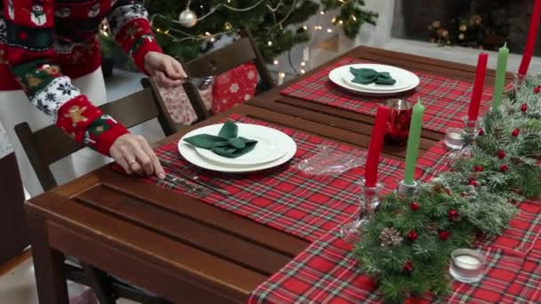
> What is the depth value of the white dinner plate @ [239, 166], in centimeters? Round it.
252
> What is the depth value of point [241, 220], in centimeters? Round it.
232
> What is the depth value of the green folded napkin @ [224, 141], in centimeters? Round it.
263
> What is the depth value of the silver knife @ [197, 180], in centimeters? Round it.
250
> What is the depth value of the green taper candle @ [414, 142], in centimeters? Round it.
213
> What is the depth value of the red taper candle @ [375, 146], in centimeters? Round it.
212
